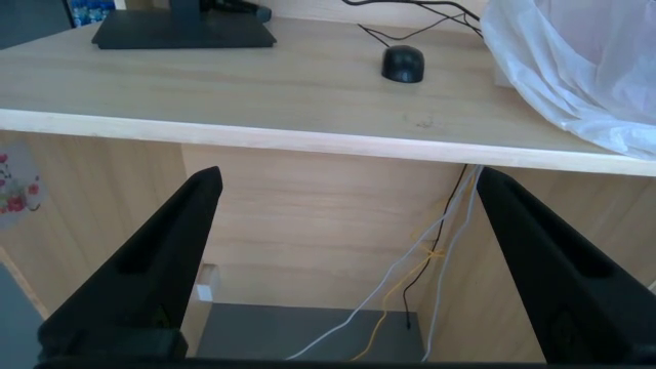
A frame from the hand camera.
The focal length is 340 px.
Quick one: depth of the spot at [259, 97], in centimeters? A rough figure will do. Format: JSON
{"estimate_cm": 31}
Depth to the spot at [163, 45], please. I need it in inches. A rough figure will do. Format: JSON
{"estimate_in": 16}
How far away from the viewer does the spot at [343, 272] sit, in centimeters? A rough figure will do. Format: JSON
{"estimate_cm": 104}
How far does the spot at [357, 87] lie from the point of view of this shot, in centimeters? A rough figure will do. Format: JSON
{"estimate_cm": 36}
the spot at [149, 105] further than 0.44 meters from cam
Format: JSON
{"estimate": false}
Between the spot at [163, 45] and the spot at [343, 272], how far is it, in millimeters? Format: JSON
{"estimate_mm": 809}
